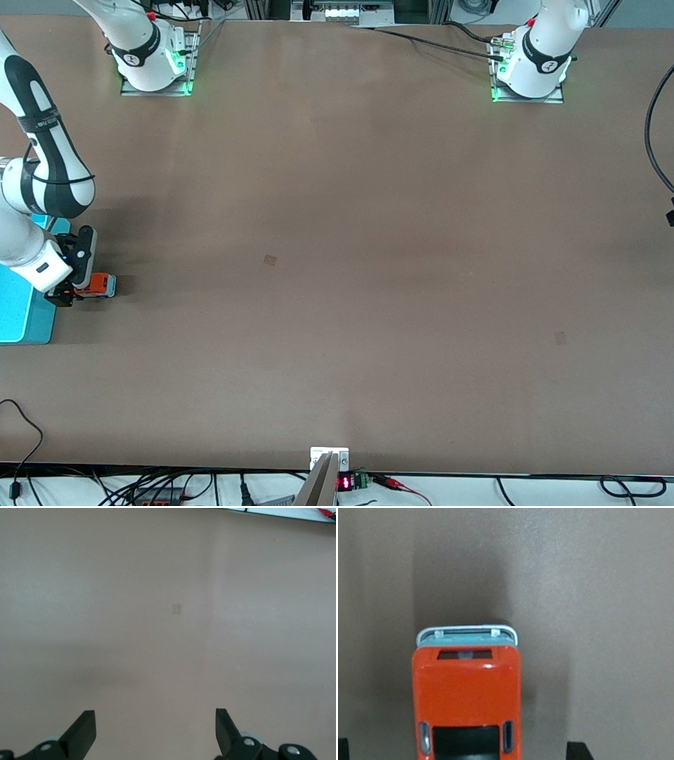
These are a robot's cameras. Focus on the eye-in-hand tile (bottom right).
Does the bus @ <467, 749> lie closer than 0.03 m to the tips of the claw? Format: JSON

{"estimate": true}

